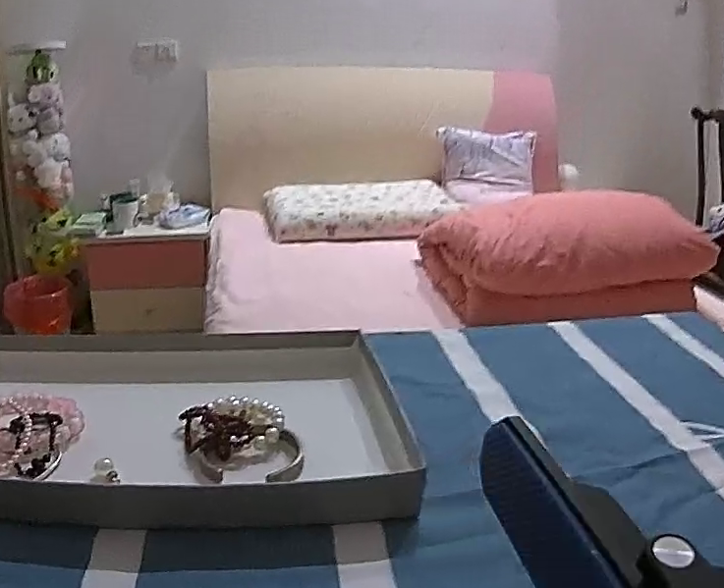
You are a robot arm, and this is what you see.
Question: What's the camera's distance to the spot at x=409, y=267?
Answer: 178 cm

Question: Find the depth of the spot at x=33, y=37.
Answer: 200 cm

Question: Need depth of the spot at x=635, y=186 from the camera.
Answer: 277 cm

Question: Tell me the distance between the camera and the spot at x=564, y=90.
Answer: 255 cm

